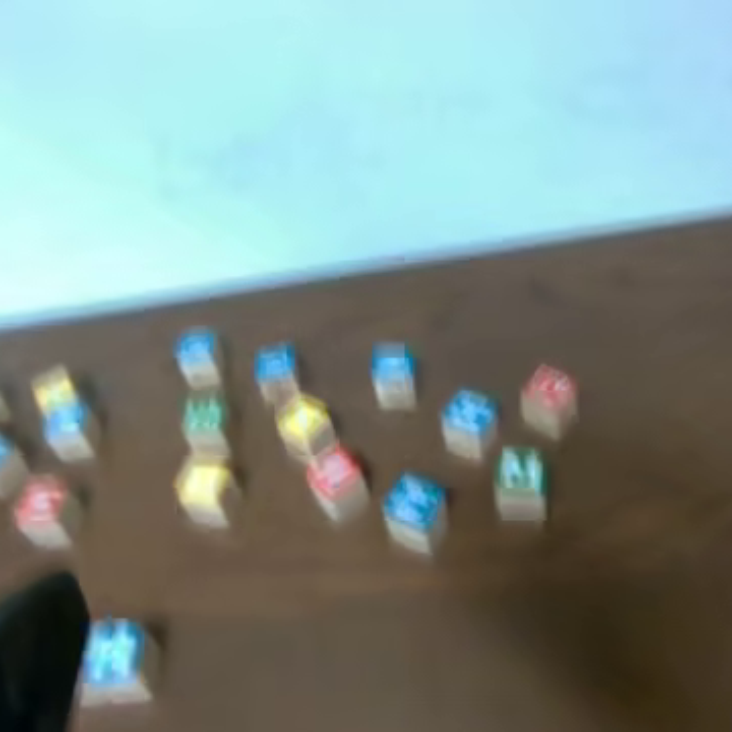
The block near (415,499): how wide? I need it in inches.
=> 1.6in
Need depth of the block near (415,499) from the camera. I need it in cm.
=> 42.4cm
